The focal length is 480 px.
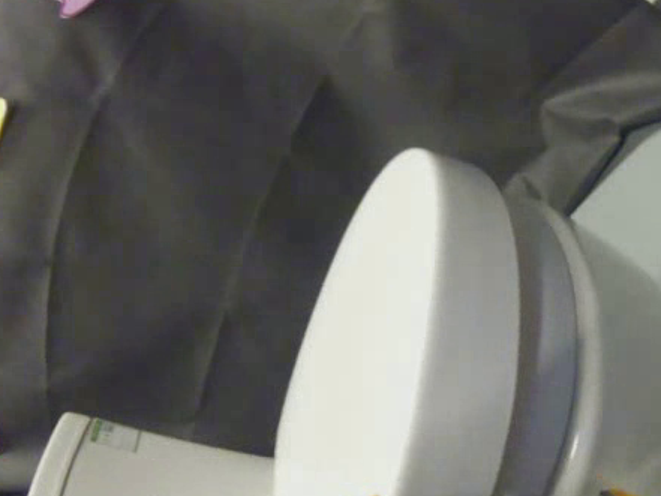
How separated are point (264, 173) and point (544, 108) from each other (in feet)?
1.84

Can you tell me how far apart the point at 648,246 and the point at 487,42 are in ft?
1.69

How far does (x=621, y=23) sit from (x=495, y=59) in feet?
0.85

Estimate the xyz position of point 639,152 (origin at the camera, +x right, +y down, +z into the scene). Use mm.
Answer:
(558, -230, 761)

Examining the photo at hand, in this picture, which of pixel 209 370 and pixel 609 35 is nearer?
pixel 609 35

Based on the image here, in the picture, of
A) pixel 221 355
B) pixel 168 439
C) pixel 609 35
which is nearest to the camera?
pixel 168 439

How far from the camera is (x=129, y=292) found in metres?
0.98

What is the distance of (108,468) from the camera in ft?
1.60

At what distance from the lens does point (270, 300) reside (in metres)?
1.03

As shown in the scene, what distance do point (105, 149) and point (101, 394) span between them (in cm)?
63.3

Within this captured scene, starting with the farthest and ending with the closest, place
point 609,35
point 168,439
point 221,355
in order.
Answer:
1. point 221,355
2. point 609,35
3. point 168,439

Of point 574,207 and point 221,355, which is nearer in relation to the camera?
point 574,207

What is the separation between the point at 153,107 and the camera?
86.0 cm

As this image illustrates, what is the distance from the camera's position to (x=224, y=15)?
80.1 centimetres

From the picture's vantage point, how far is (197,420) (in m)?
1.11

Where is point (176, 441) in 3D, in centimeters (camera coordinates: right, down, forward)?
(-23.0, 27.8, 58.3)

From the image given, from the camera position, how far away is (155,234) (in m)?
0.95

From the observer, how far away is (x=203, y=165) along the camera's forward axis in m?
0.92

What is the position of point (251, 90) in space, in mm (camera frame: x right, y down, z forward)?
(-173, -341, 876)

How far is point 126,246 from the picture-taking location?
94.5 cm

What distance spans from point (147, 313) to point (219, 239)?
0.25 m

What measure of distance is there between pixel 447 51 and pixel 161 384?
3.313 feet
